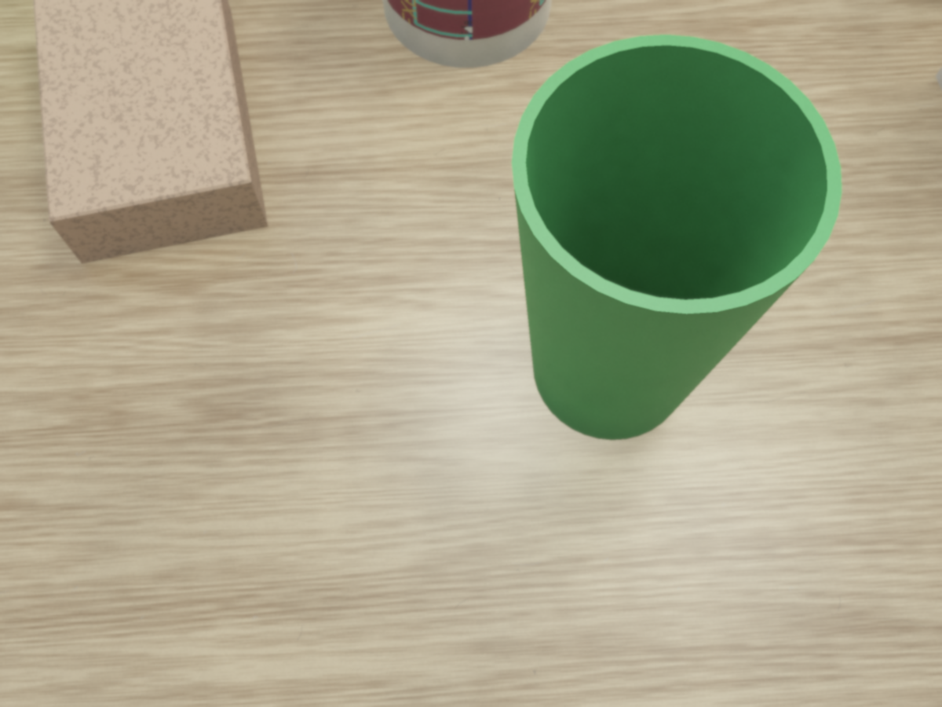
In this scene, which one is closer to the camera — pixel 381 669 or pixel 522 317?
pixel 381 669

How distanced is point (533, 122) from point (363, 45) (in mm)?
172

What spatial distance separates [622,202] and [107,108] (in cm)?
17.0

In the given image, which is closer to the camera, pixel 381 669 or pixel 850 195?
pixel 381 669

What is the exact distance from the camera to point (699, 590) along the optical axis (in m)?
0.285

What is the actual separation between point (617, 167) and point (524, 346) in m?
0.077

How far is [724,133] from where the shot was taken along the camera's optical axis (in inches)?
9.34

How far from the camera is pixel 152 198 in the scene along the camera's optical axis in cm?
30.4

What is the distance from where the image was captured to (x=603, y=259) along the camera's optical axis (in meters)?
0.295

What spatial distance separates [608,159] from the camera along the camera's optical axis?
25.3 centimetres

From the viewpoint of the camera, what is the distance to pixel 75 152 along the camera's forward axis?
1.019 ft

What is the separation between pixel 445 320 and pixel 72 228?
0.120 metres

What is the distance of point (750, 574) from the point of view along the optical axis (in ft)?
0.939

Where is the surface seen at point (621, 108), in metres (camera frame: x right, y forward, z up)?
(0.036, 0.237, 0.059)

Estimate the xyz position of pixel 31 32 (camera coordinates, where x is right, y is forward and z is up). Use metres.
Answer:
(-0.164, 0.366, 0.119)

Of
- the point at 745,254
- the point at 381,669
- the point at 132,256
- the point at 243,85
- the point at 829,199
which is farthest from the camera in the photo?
the point at 243,85

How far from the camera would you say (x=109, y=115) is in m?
0.316
